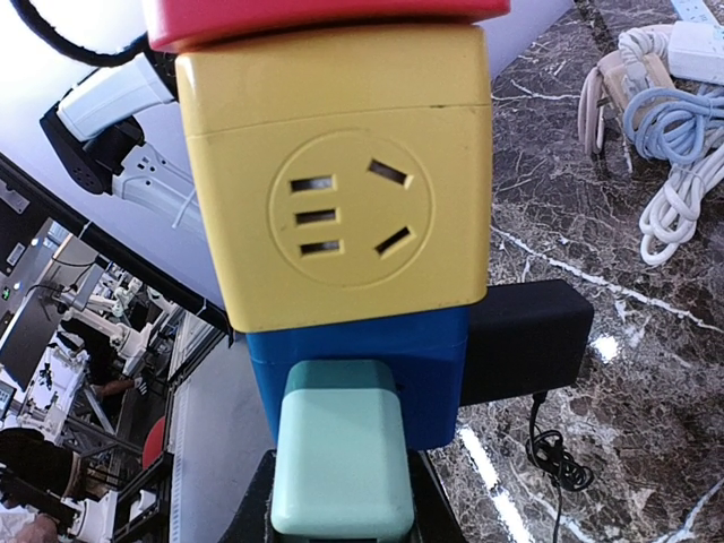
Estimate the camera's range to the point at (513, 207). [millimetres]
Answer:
403 mm
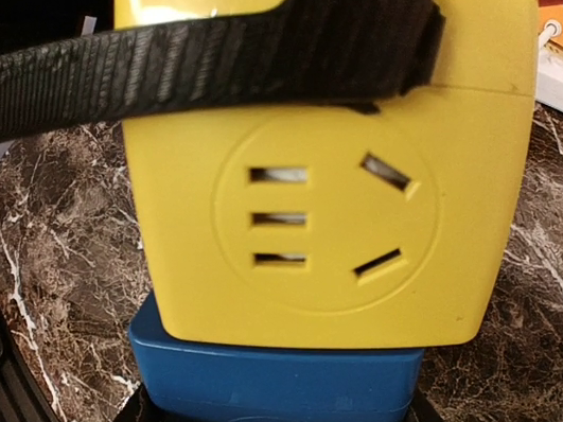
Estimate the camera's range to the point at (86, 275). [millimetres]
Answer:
295 mm
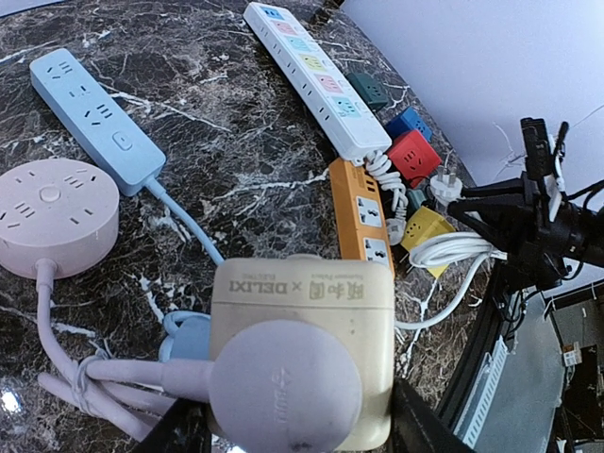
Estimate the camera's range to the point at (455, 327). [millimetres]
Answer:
424 mm
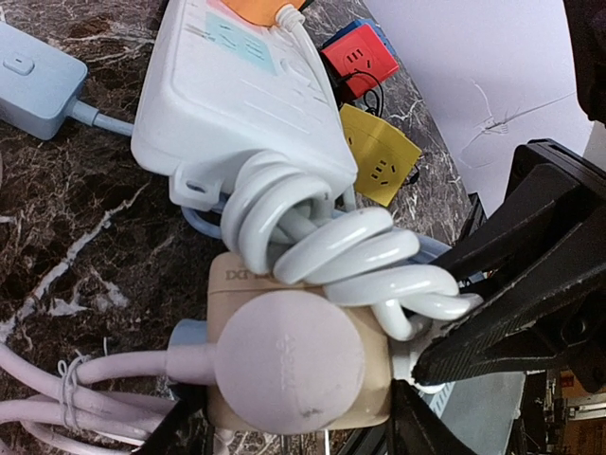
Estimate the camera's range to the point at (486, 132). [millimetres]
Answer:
582 mm
